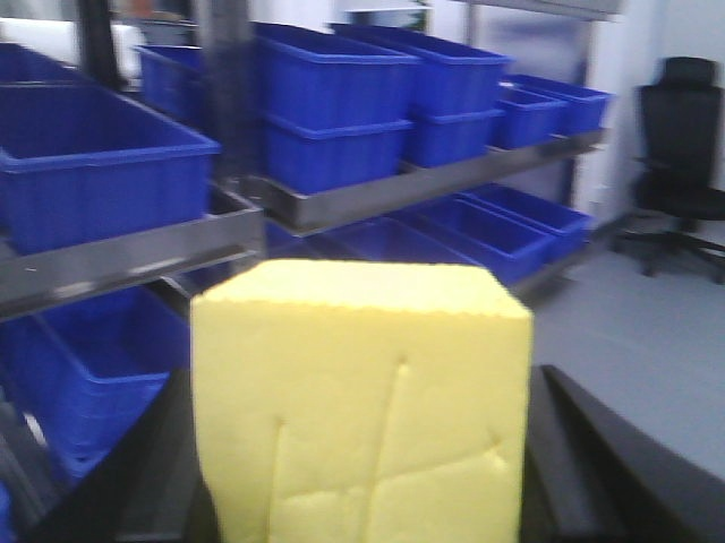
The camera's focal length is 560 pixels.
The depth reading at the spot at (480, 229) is 2.7m.
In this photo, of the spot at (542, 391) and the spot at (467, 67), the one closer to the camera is the spot at (542, 391).
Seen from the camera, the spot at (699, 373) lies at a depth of 2.8m.
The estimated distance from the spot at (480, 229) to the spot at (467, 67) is 1.3m.
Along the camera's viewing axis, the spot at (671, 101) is 4.1m out.
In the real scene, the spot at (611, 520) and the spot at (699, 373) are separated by 3.3m, point to point.
